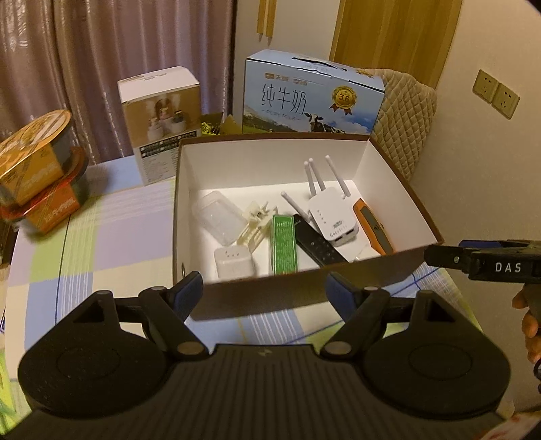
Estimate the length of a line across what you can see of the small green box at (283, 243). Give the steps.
True size ≈ 3.6 cm
Edges: (270, 245), (295, 243)
Size in the image = √((295 - 270)² + (245 - 243)²) = 25 px
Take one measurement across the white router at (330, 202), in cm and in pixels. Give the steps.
True size ≈ 12.3 cm
Edges: (307, 178), (358, 231)
Size in the image = √((358 - 307)² + (231 - 178)²) = 74 px
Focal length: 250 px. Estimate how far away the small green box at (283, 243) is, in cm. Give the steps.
Depth = focal length · true size / size in the image = 250 · 3.6 / 25 = 36.0 cm
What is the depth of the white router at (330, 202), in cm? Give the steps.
Depth = focal length · true size / size in the image = 250 · 12.3 / 74 = 41.6 cm
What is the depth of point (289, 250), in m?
0.350
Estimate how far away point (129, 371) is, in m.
0.047
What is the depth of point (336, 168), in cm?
46.1
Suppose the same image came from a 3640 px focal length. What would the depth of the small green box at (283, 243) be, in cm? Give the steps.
Depth = focal length · true size / size in the image = 3640 · 3.6 / 25 = 524.2 cm
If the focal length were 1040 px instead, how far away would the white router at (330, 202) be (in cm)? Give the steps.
Depth = focal length · true size / size in the image = 1040 · 12.3 / 74 = 172.9 cm
